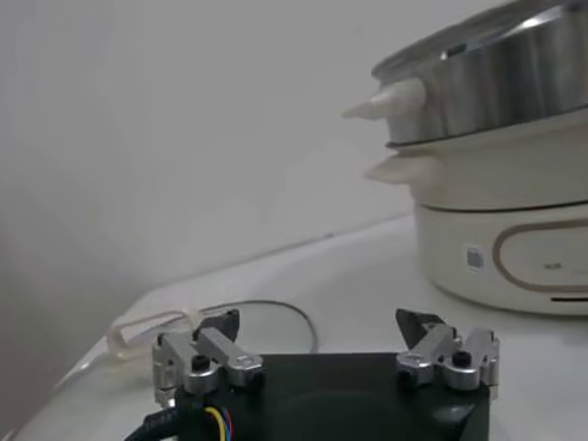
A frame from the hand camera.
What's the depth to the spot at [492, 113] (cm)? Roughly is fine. About 26cm.
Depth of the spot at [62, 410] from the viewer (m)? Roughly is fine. About 0.38m.
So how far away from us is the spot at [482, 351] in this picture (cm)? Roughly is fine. About 16cm.
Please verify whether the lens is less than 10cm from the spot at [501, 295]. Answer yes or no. No.
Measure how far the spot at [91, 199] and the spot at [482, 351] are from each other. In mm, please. About 682mm.
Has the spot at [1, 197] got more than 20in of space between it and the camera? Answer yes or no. Yes.
